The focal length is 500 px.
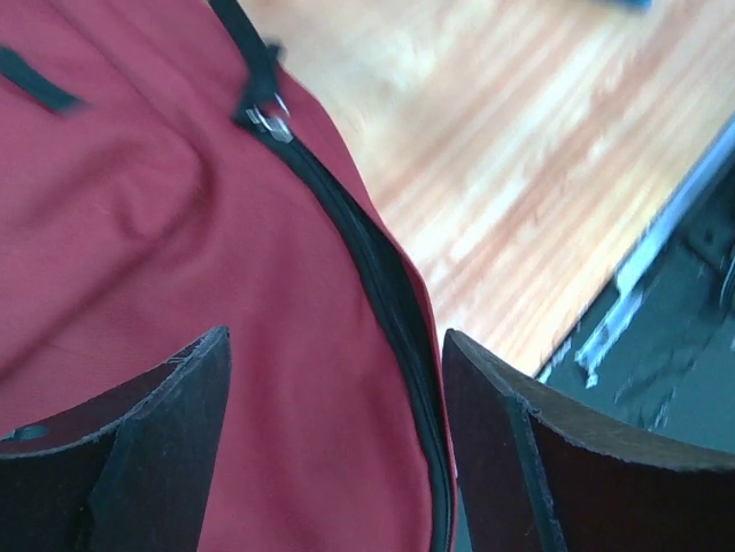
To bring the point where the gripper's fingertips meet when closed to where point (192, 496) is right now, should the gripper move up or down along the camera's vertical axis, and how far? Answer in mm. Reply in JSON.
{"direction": "down", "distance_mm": 30}

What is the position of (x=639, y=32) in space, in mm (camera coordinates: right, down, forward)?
(184, -166, 346)

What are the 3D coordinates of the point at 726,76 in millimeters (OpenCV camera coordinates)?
(246, -137, 352)

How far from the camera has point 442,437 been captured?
21.8 centimetres

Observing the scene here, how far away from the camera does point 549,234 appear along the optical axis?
0.961 ft

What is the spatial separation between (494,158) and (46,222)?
23.7 cm

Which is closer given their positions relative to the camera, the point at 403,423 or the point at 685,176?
the point at 403,423

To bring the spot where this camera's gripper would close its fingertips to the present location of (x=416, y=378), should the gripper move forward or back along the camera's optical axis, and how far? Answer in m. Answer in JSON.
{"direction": "forward", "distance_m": 0.071}

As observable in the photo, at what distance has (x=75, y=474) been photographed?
0.190 ft

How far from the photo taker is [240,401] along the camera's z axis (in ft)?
0.669

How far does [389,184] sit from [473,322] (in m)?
0.089

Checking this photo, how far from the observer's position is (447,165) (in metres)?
0.290

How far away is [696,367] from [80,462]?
31.7cm

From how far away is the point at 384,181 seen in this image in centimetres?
28.0

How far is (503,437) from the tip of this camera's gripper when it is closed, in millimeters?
65

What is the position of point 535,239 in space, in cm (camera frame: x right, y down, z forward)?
(9.6, -2.1, 29.0)

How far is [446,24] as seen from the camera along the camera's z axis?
0.315 meters

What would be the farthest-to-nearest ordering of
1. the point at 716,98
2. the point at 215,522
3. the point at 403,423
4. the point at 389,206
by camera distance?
the point at 716,98
the point at 389,206
the point at 403,423
the point at 215,522

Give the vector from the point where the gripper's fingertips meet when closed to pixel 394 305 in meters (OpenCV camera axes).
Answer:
(0.021, -0.006, 0.075)

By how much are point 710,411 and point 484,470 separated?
0.786ft

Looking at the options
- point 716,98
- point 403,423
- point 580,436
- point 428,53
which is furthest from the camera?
point 716,98

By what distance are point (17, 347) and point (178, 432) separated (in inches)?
5.55

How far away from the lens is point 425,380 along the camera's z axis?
0.723ft

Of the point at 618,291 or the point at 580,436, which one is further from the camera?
the point at 618,291

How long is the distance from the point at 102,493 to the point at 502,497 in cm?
7.1

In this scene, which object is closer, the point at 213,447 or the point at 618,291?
the point at 213,447

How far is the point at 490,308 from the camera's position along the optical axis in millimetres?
274
